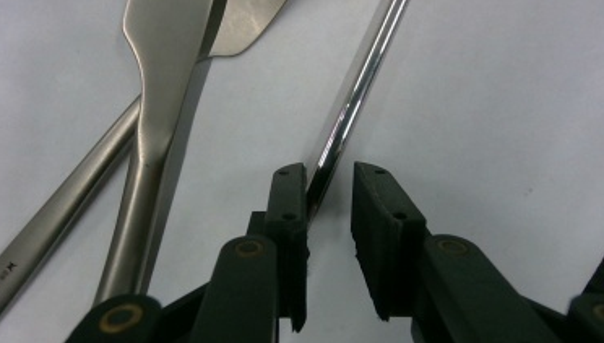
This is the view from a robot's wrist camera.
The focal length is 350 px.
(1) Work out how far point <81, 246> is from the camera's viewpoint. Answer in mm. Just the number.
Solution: 120
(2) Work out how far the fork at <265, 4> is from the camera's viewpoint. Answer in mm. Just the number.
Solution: 103
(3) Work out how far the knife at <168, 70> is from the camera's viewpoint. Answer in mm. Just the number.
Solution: 103
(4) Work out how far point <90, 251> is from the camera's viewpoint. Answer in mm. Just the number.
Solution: 121
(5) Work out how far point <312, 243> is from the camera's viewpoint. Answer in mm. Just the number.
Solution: 120
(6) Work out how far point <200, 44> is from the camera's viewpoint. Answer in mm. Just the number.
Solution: 103
